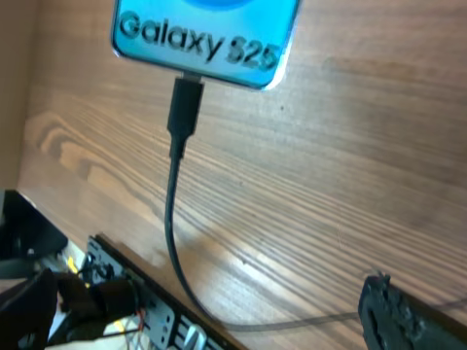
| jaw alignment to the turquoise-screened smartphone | 0.4 centimeters right, then 6.8 centimeters up |
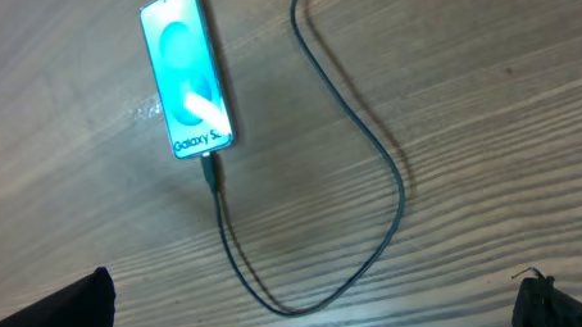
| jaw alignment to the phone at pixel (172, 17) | 12.9 centimeters left, then 2.0 centimeters up |
